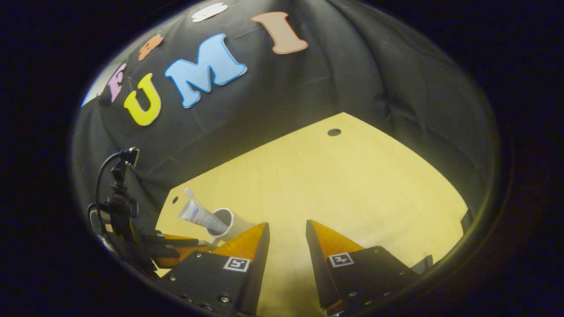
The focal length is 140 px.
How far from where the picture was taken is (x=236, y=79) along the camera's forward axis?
0.47 metres

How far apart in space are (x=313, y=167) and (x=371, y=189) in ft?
0.59

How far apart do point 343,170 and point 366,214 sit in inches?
5.92

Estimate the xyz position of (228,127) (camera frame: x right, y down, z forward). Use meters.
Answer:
(-0.250, -0.179, 0.603)

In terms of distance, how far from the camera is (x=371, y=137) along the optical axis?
39.1 cm

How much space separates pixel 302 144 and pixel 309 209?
0.31m

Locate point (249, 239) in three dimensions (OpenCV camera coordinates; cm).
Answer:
(-2.9, 7.7, 10.6)

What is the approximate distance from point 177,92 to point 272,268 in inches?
32.46

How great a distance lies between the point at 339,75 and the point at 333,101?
151 millimetres

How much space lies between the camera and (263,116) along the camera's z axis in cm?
58.9

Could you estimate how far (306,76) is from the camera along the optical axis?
1.634 ft

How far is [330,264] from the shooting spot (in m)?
0.06

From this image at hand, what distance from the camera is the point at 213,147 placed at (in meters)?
0.65

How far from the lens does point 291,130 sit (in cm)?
64.9

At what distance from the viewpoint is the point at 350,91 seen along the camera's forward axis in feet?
1.72

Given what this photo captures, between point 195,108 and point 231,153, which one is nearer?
point 195,108

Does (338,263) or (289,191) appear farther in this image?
(289,191)

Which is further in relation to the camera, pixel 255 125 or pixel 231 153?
pixel 231 153

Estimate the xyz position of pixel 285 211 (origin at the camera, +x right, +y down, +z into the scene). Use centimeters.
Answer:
(0.6, 13.0, 31.3)

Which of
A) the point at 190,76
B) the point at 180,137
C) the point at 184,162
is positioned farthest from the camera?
the point at 184,162

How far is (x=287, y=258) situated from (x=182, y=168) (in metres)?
0.79

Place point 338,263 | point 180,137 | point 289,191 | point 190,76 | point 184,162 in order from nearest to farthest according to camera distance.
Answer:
point 338,263 → point 289,191 → point 190,76 → point 180,137 → point 184,162

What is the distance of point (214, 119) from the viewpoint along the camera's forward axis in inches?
22.44
